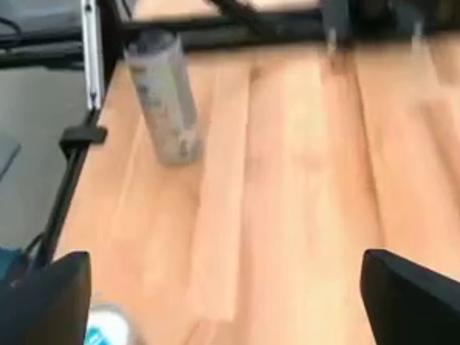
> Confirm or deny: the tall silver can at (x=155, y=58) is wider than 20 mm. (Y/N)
Y
